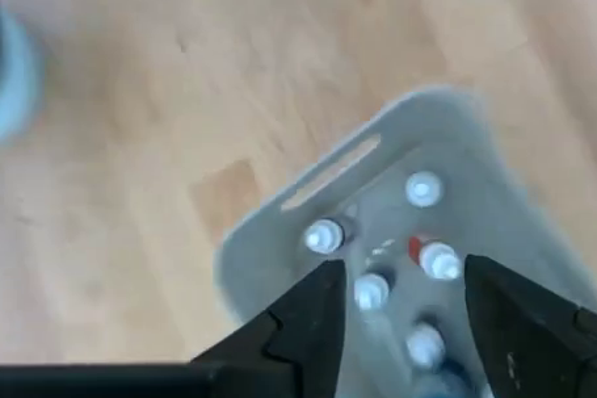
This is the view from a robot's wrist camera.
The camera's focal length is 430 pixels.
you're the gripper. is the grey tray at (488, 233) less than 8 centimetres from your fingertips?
No

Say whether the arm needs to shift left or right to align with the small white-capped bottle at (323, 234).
Left

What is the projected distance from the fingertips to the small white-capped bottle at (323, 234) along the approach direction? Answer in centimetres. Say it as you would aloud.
Eleven centimetres

